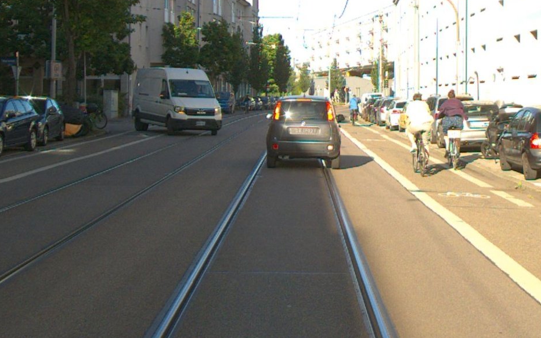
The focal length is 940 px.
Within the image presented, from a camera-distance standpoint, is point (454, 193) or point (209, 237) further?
point (454, 193)

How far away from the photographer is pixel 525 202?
49.2 ft

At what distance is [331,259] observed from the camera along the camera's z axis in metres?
8.93

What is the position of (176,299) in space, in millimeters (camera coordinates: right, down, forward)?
(-713, 941, 7283)

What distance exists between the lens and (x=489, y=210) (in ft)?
45.1

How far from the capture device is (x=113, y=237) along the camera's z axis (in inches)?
403

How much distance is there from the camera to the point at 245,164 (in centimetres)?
2089

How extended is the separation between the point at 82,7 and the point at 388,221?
26.7 meters

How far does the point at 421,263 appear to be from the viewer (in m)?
8.80

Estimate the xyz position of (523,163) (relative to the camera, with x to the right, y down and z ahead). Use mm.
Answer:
(5244, -105, 19264)

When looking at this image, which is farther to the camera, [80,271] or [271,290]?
[80,271]

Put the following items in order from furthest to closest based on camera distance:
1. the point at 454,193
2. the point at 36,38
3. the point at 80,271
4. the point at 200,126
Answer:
the point at 36,38
the point at 200,126
the point at 454,193
the point at 80,271

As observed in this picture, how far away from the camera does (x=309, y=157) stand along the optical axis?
20.2 metres

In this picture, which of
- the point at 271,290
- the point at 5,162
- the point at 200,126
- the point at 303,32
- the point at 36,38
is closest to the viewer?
the point at 271,290

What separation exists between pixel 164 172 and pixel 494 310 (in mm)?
12767

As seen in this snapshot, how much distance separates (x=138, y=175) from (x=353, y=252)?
942 cm

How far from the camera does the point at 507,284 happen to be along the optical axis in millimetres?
7962

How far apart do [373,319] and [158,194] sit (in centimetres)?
858

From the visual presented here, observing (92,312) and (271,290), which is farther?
(271,290)

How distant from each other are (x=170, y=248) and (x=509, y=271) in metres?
3.34

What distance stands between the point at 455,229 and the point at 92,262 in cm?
458

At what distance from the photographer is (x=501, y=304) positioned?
7.15m

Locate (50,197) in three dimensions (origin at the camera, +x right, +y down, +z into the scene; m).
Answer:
(-3.30, 0.39, 14.35)
